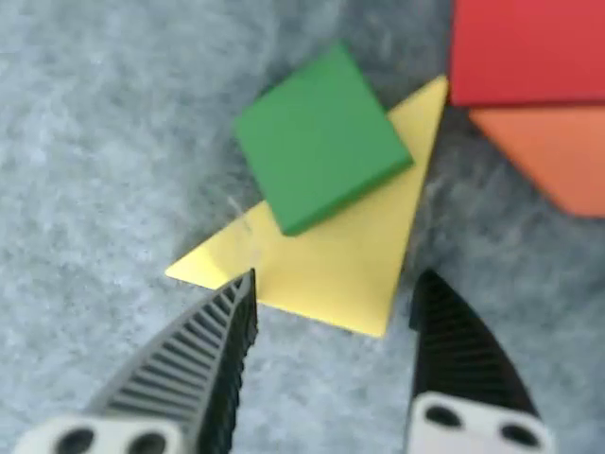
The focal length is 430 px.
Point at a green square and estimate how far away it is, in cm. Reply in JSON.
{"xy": [319, 137], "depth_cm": 11.1}
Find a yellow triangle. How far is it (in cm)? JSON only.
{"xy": [332, 269], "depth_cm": 12.4}
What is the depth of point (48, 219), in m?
0.153
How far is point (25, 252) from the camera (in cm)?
15.8
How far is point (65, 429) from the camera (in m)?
0.070
